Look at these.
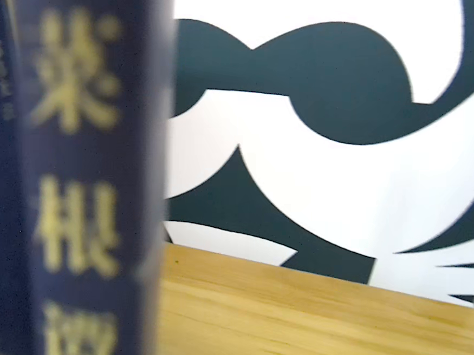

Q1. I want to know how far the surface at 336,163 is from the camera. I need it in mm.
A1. around 323 mm

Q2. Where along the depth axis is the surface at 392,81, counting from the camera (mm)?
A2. around 299 mm

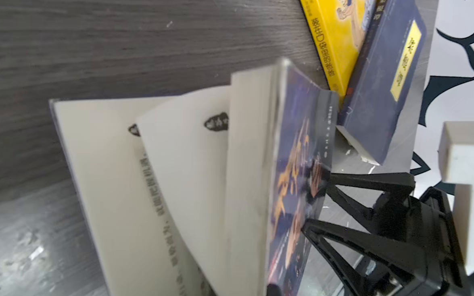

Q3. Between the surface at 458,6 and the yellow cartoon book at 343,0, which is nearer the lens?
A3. the yellow cartoon book at 343,0

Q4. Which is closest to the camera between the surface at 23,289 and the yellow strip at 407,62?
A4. the surface at 23,289

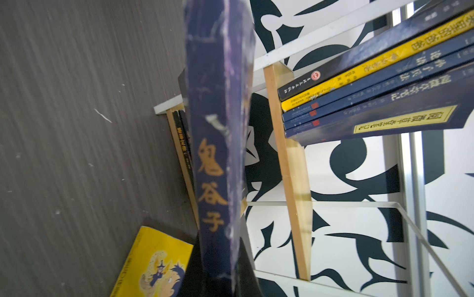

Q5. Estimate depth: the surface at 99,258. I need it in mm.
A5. around 201 mm

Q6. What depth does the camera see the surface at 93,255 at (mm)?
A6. around 196 mm

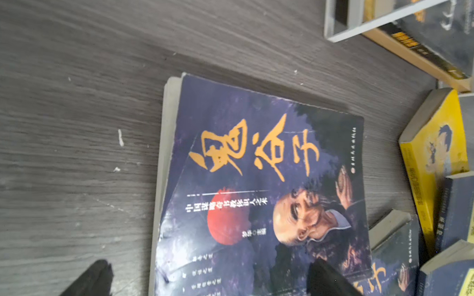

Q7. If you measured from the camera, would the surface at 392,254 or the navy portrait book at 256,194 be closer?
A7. the navy portrait book at 256,194

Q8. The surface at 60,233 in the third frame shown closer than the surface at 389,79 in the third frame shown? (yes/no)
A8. no

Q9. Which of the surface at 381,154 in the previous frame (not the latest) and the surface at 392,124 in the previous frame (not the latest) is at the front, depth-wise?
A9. the surface at 392,124 in the previous frame (not the latest)

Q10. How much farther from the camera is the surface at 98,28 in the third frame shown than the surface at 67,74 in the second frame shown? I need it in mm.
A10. 118 mm

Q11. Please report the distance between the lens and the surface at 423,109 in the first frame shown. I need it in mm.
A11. around 305 mm

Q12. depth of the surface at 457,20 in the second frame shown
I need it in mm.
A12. around 565 mm

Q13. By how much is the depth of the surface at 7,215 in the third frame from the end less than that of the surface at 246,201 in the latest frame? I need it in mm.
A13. 68 mm

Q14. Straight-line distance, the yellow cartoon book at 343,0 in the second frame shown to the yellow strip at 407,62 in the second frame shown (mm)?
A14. around 171 mm

